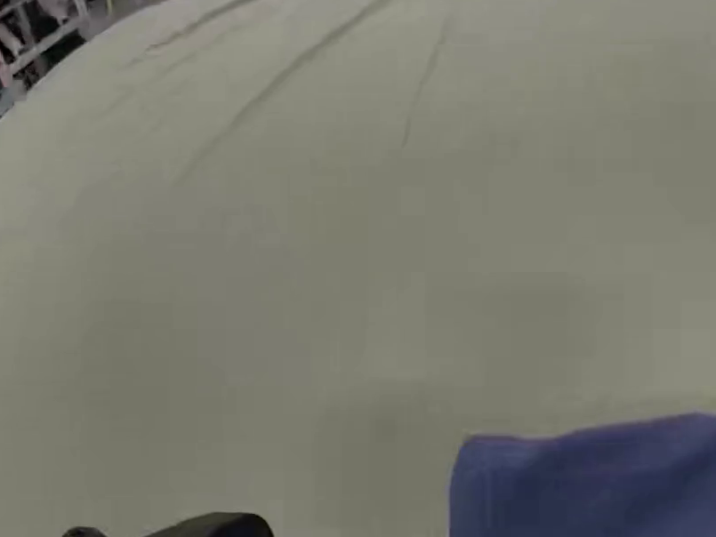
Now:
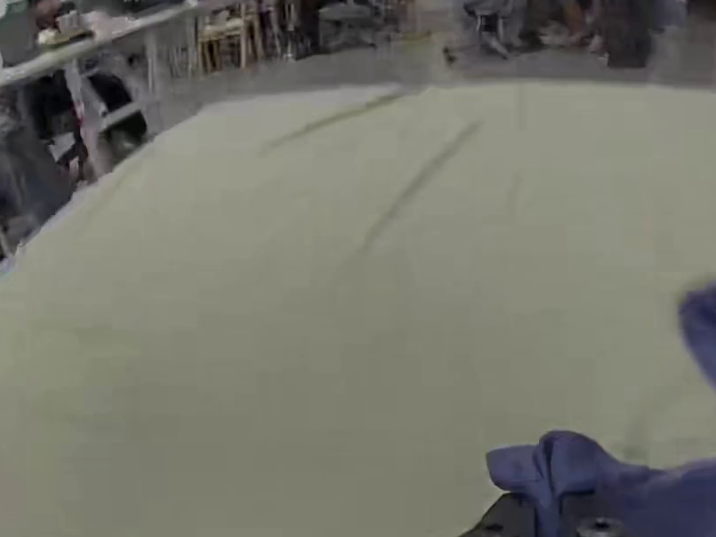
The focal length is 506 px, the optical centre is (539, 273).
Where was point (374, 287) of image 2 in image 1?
[188, 225]
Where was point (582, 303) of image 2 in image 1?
[523, 230]
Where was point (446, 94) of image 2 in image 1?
out of view
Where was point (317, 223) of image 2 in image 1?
[156, 133]
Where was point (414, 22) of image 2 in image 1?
out of view
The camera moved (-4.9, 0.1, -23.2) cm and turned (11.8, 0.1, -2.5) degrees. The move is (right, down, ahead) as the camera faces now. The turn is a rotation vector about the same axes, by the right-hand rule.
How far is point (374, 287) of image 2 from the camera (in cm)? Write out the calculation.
Match in image 1: (188, 225)
Lens distortion: too large to triangulate
Estimated depth ≈ 49.5 cm
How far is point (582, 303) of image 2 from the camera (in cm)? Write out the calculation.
Match in image 1: (523, 230)
Lens distortion: small
With the camera's turn undone = (523, 230) rotated by (-11.8, -0.1, 2.5) degrees = (522, 334)
Parallax in x = 522 - 582 = -60 px
Pixels from centre = 522 - 539 = -17 px
Depth = (focal length * move right - pixels from centre * move ahead) / parallax = (506 * (-4.9) - (-17) * (-23.2)) / (-60) = (-2479.4 - 394.4) / (-60) = -2873.8 / (-60) = 47.9 cm
